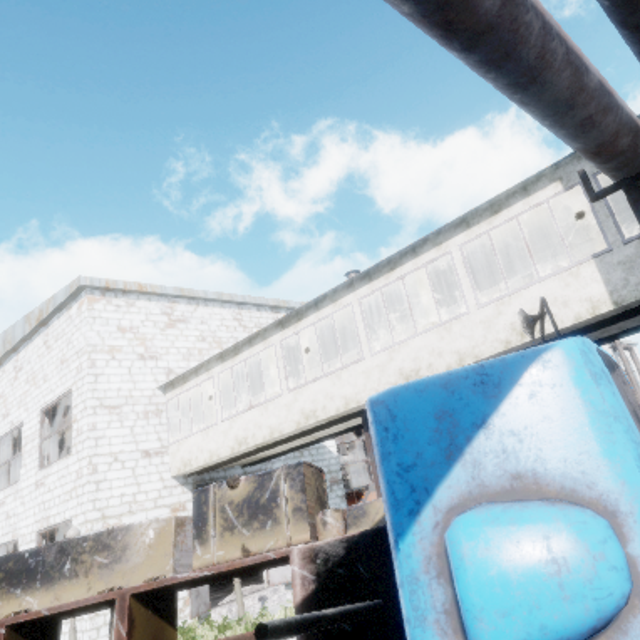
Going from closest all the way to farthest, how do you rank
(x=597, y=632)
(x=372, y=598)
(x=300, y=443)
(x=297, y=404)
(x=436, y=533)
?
(x=597, y=632) < (x=436, y=533) < (x=372, y=598) < (x=297, y=404) < (x=300, y=443)

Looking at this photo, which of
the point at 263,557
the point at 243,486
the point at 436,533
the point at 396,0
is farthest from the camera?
the point at 243,486

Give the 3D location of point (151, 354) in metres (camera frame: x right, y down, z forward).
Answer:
(-5.89, 1.06, 20.47)

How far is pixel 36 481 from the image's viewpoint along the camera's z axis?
68.3ft

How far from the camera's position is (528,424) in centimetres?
368

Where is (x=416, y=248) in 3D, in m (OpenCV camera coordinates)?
(2.33, -1.73, 12.47)

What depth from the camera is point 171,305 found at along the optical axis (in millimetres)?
21652

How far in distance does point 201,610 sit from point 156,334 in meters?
9.03

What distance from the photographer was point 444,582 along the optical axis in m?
3.53

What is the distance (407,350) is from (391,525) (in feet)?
28.9

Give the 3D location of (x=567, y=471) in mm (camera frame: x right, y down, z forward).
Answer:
(1623, 972, 3495)

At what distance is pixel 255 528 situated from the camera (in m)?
6.44

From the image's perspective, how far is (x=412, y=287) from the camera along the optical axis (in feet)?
52.8

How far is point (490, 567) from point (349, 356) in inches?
1279

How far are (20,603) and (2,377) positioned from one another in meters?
20.4

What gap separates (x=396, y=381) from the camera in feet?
41.7

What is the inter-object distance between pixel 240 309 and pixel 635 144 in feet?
66.9

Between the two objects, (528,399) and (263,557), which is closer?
(528,399)

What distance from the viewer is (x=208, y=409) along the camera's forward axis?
30.4 metres

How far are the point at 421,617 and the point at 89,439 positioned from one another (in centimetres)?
1661

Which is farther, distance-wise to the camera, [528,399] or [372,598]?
[372,598]

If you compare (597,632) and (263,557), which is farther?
(263,557)

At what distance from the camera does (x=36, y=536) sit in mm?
20240
